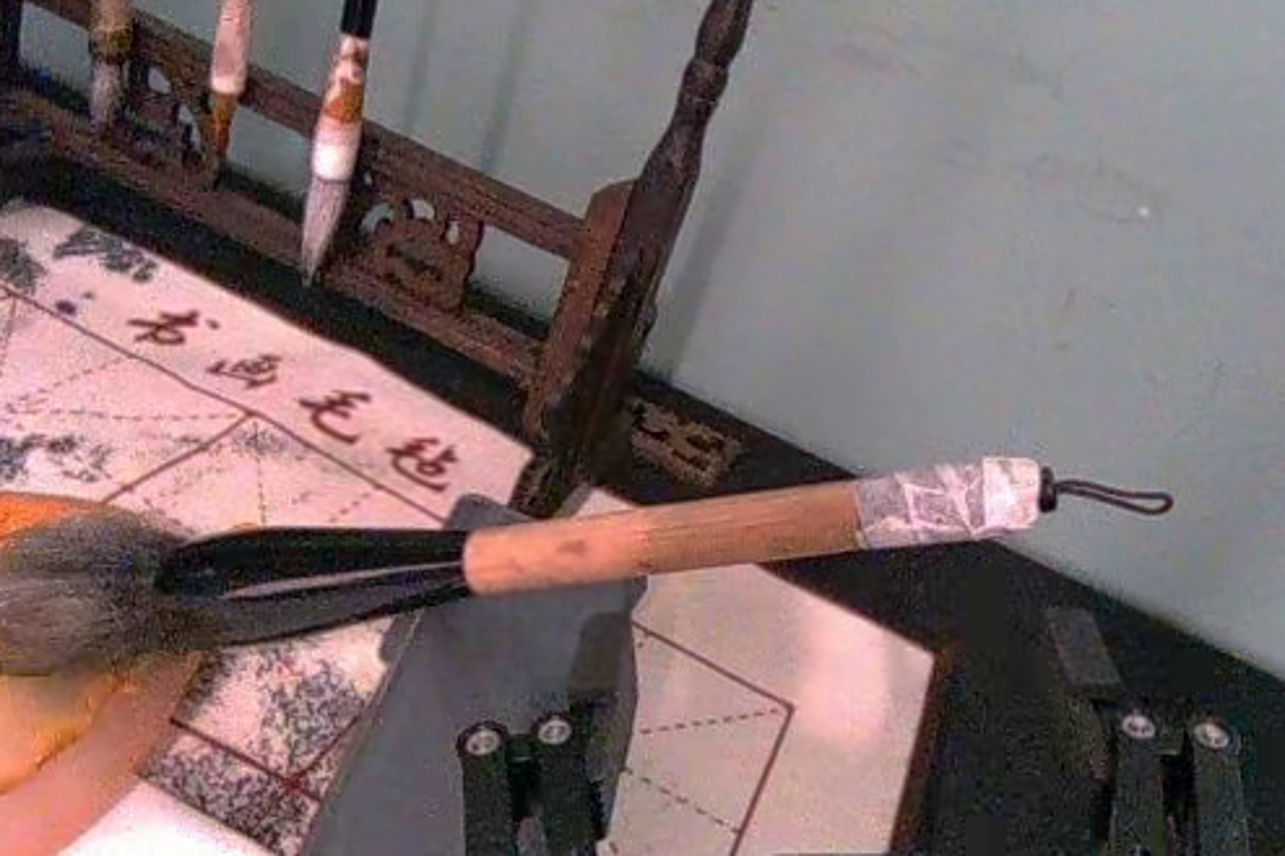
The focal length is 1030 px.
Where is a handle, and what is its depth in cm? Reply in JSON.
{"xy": [992, 498], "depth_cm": 18.2}
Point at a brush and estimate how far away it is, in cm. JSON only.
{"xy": [339, 128], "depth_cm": 30.3}
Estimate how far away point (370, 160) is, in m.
0.317
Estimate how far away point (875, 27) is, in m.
0.389
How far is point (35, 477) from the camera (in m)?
0.290
